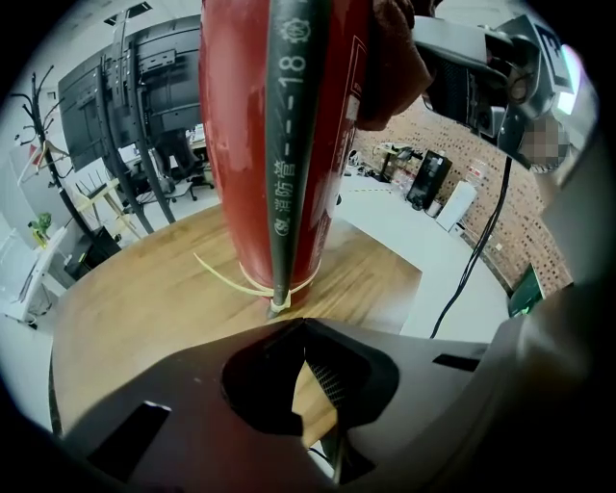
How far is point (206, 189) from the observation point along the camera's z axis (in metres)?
1.93

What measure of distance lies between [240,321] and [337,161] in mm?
258

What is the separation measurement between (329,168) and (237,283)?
0.842 feet

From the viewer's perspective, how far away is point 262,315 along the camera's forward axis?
0.23m

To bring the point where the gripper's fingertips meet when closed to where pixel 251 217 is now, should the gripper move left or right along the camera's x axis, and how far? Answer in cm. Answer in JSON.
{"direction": "left", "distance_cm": 5.1}

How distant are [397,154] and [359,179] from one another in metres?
0.98

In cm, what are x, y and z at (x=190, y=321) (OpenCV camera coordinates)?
(-19.5, 13.7, 19.5)

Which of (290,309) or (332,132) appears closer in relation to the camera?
(332,132)

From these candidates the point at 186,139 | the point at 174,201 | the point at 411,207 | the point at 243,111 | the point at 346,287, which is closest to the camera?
the point at 243,111

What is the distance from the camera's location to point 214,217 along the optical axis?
1.294ft

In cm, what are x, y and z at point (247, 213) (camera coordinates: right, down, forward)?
(-4.6, -2.3, 11.4)

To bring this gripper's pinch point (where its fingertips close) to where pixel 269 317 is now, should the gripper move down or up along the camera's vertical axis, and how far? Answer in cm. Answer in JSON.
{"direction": "down", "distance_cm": 7.3}

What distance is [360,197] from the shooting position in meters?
2.30

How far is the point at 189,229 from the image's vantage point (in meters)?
0.35

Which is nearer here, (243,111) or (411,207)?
(243,111)

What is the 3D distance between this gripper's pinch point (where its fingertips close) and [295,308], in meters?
0.15

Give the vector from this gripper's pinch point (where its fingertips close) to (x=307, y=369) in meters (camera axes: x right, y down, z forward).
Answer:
(-0.002, 0.139, 0.069)

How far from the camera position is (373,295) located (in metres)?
0.27

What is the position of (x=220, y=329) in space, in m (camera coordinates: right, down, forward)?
(-0.134, 0.143, 0.197)

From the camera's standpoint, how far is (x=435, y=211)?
2214 mm

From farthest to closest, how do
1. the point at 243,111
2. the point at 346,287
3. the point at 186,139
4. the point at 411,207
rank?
the point at 411,207, the point at 186,139, the point at 346,287, the point at 243,111

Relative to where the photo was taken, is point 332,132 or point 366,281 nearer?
point 332,132

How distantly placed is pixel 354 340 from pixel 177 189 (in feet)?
3.89

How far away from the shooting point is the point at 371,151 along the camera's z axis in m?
3.30

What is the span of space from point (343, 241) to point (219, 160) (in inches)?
13.27

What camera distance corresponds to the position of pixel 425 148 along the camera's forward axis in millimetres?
2104

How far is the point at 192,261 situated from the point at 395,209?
2.71m
